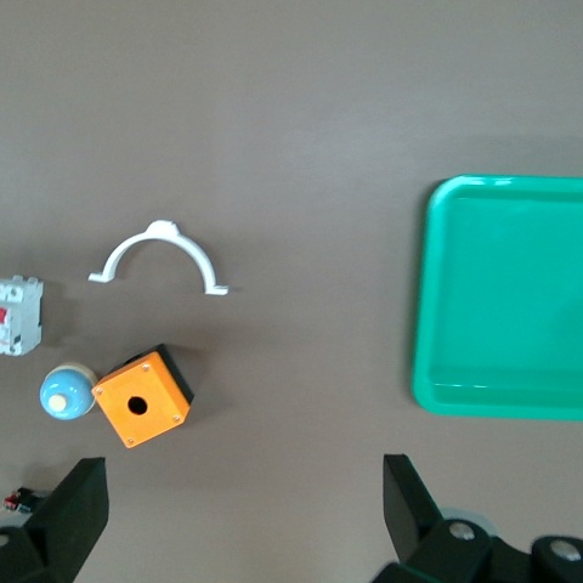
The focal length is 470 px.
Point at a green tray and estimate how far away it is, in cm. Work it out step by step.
Location: (542, 298)
Edge pixels: (536, 418), (545, 178)
Span in the image = √((545 − 536)² + (418 − 178)²) = 240 px
True span ≈ 26.2 cm
Depth = focal length × true span ÷ span in the image = 470 × 26.2 ÷ 240 = 51.3 cm
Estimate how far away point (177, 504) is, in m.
0.592
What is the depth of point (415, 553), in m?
0.098
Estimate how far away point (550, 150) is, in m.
0.490
